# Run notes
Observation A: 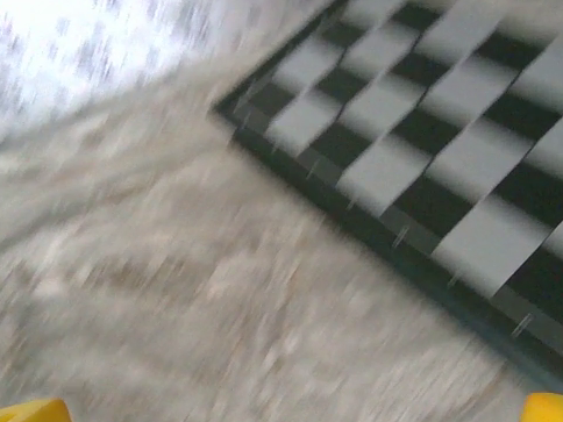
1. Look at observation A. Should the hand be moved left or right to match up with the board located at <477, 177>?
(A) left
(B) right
B
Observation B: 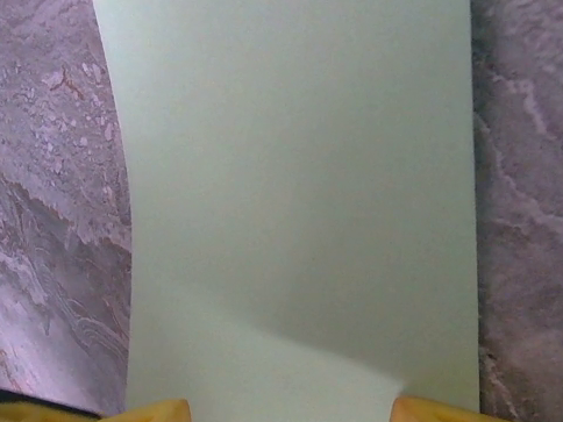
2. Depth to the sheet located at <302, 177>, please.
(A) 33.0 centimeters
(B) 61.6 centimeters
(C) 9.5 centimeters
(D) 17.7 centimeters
C
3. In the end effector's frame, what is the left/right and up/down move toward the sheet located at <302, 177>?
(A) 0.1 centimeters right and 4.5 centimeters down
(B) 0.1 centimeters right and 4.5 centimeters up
B
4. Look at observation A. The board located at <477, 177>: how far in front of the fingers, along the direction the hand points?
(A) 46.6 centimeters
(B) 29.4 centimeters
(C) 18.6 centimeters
C
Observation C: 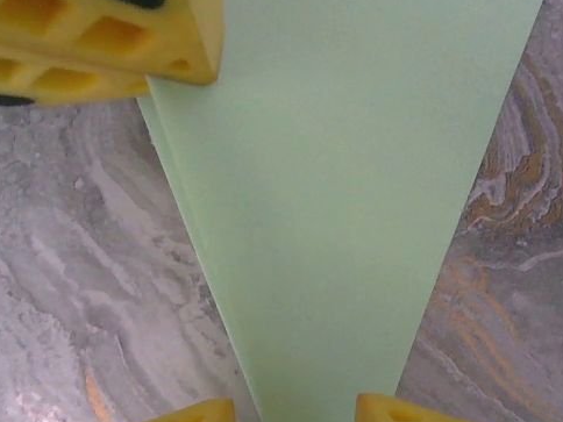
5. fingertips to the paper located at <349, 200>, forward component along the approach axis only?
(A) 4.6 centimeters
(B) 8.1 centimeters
A
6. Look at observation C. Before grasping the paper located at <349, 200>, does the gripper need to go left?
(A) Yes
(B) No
B
